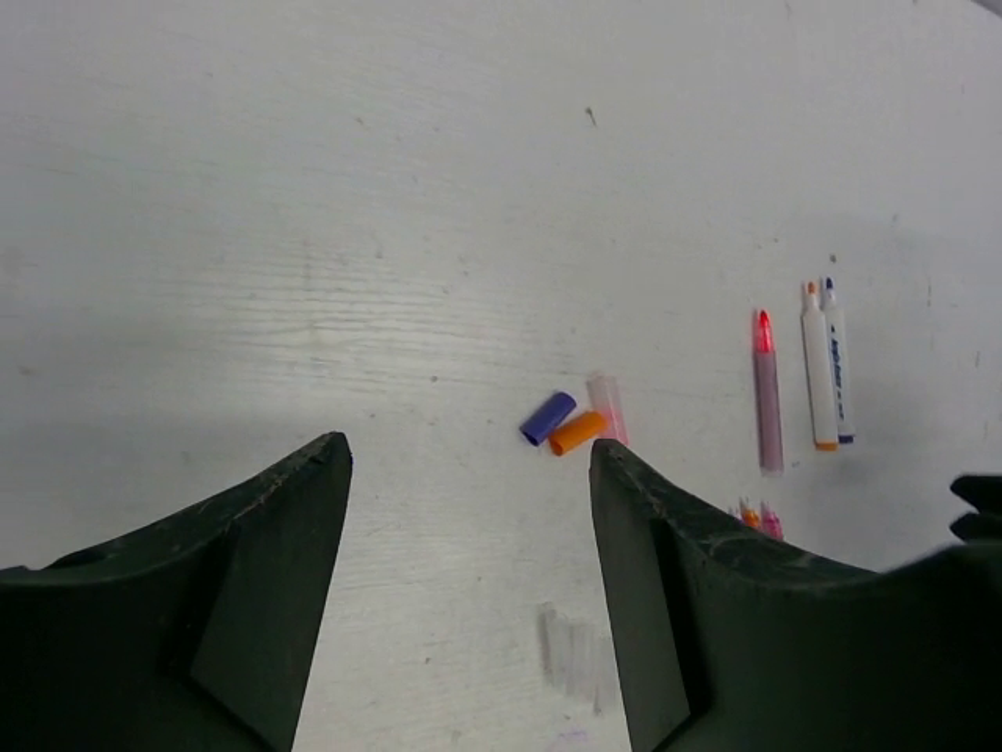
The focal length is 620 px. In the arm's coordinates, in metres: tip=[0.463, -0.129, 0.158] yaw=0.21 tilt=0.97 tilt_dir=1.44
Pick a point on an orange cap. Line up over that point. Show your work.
Orange cap: at (572, 434)
Going straight down, the gripper lands at: (340, 419)
Offset right in the picture ≈ 0.117 m
Offset up in the picture ≈ -0.011 m
Picture right, in the arm's axes = (cos(yaw), sin(yaw)) = (cos(0.21), sin(0.21)) = (0.978, 0.208)
Picture up, in the arm's axes = (-sin(yaw), cos(yaw)) = (-0.208, 0.978)
Move = offset right × picture right + offset up × picture up = 0.117 × (0.978, 0.208) + (-0.011) × (-0.208, 0.978) = (0.117, 0.014) m
Target = tip + move = (0.463, -0.129) + (0.117, 0.014) = (0.580, -0.115) m
Length of the move = √(0.117² + 0.014²) = 0.118 m
Already lined up (within 0.02 m)? 0.118 ≥ 0.02, so no
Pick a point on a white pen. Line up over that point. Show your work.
White pen: at (816, 332)
Going straight down, the gripper lands at: (340, 419)
Offset right in the picture ≈ 0.305 m
Offset up in the picture ≈ 0.050 m
Picture right, in the arm's axes = (cos(yaw), sin(yaw)) = (cos(0.21), sin(0.21)) = (0.978, 0.208)
Picture up, in the arm's axes = (-sin(yaw), cos(yaw)) = (-0.208, 0.978)
Move = offset right × picture right + offset up × picture up = 0.305 × (0.978, 0.208) + 0.050 × (-0.208, 0.978) = (0.288, 0.112) m
Target = tip + move = (0.463, -0.129) + (0.288, 0.112) = (0.751, -0.017) m
Length of the move = √(0.288² + 0.112²) = 0.309 m
Already lined up (within 0.02 m)? 0.309 ≥ 0.02, so no
